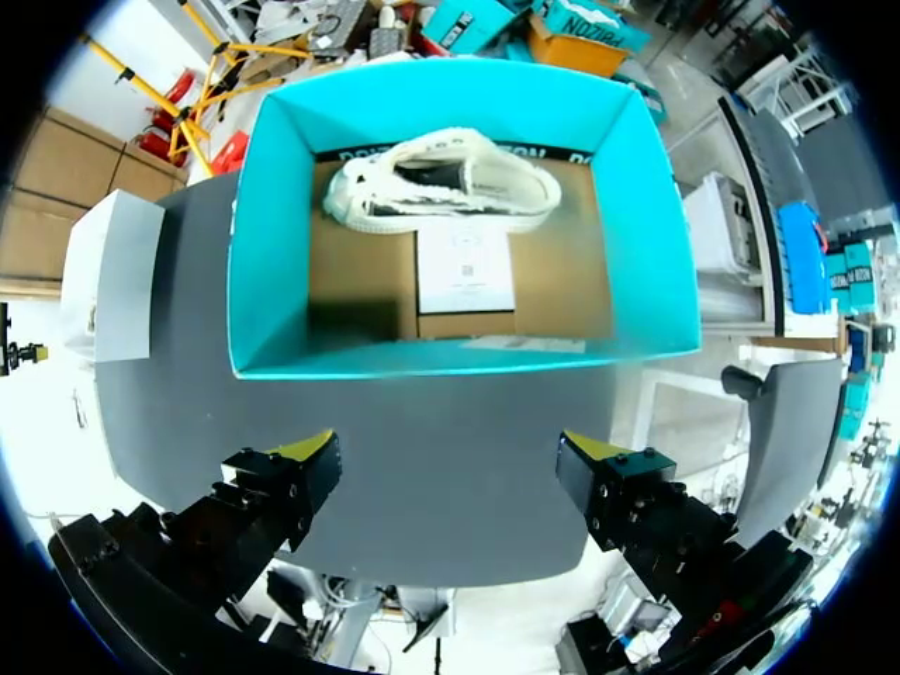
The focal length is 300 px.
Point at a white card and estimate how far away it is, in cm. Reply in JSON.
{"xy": [464, 260], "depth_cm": 34.9}
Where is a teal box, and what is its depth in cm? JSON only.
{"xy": [307, 120], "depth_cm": 24.8}
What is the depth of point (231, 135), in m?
0.937
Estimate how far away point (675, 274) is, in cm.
22.1
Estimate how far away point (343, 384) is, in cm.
34.9
